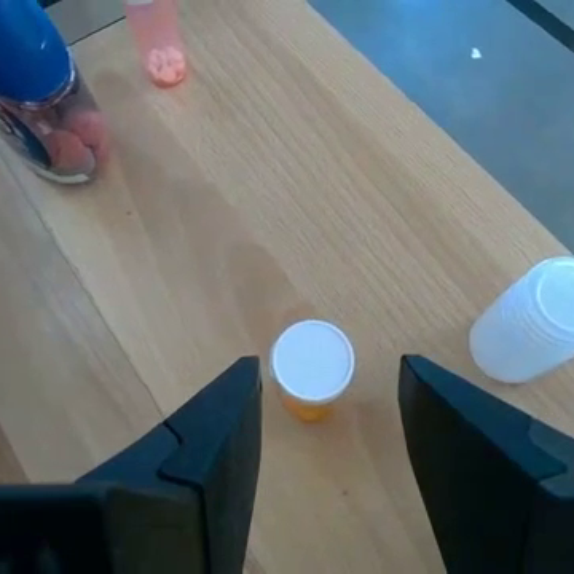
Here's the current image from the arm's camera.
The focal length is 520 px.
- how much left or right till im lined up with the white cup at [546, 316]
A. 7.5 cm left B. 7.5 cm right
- B.
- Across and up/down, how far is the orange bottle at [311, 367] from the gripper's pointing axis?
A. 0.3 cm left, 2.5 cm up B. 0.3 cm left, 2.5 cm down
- B.
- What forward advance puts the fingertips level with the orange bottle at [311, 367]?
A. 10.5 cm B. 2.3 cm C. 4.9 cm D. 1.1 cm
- C.
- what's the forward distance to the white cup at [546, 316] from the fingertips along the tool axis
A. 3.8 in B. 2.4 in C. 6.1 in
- B.
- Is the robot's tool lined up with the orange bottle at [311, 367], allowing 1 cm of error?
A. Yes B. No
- B.
